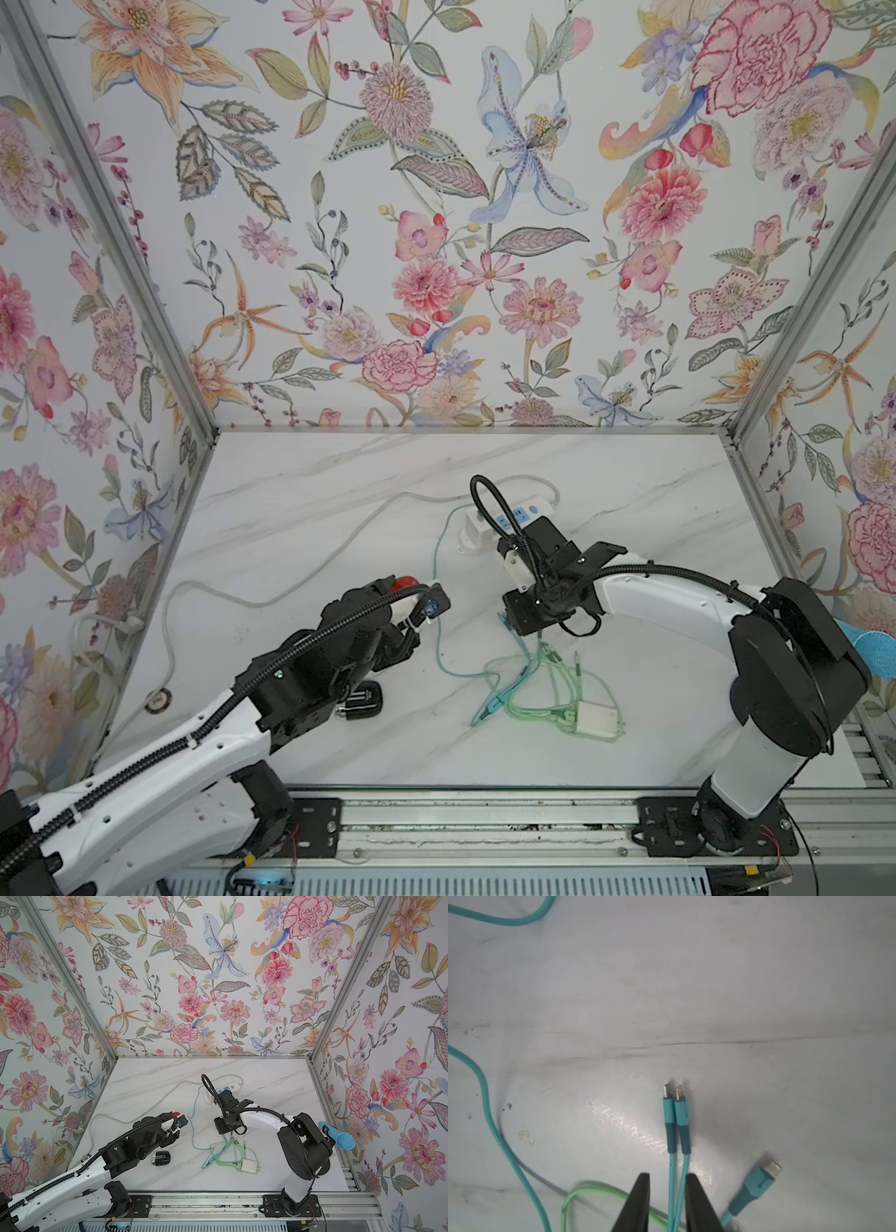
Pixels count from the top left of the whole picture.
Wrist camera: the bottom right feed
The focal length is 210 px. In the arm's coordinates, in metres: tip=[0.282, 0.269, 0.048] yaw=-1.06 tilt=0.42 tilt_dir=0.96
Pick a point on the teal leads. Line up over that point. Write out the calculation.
Teal leads: at (681, 1112)
Where the gripper would land: (679, 1152)
Offset right in the image ≈ 0.002 m
Offset up in the image ≈ 0.024 m
Image right, in the arm's axes = (cos(yaw), sin(yaw)) = (cos(-1.06), sin(-1.06)) = (0.489, -0.872)
Image up, in the arm's axes = (-sin(yaw), cos(yaw)) = (0.872, 0.489)
Move = offset right × image right + offset up × image up = 0.002 × (0.489, -0.872) + 0.024 × (0.872, 0.489) = (0.022, 0.010) m
New position = tip + move = (0.282, 0.269) + (0.022, 0.010) = (0.304, 0.279) m
Length of the move = √(0.022² + 0.010²) = 0.024 m
Lined up already (within 0.02 m)? 0.024 ≥ 0.02, so no
